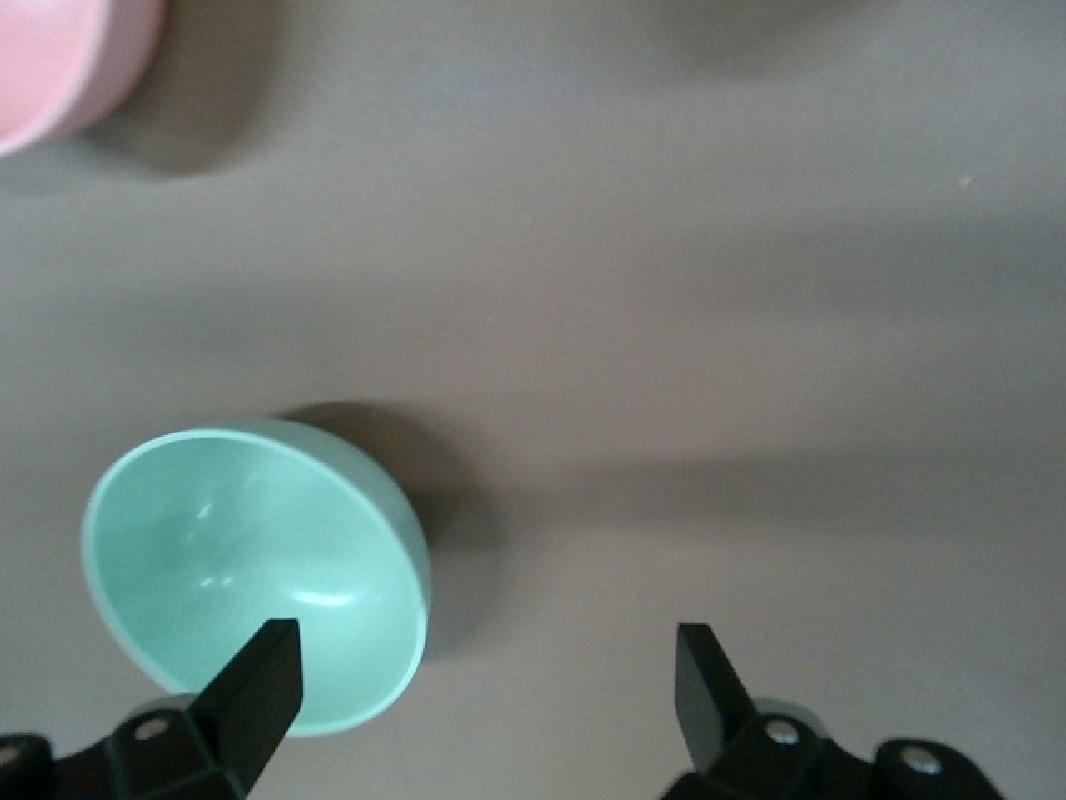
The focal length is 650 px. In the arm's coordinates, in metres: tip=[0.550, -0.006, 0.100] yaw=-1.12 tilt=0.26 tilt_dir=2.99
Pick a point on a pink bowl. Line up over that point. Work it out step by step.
Pink bowl: pixel (79, 70)
Where the gripper would land: (546, 464)
Offset right in the image ≈ -0.124 m
Offset up in the image ≈ 0.140 m
Image right, in the arm's axes = (cos(yaw), sin(yaw)) = (cos(-1.12), sin(-1.12)) = (0.436, -0.900)
Image up, in the arm's axes = (-sin(yaw), cos(yaw)) = (0.900, 0.436)
Move = offset right · image right + offset up · image up = -0.124 · (0.436, -0.900) + 0.140 · (0.900, 0.436) = (0.072, 0.173) m
Target = tip + move = (0.550, -0.006) + (0.072, 0.173) = (0.622, 0.167) m
Distance to move = √(0.072² + 0.173²) = 0.187 m
Already lined up (within 0.02 m)? 0.187 ≥ 0.02, so no
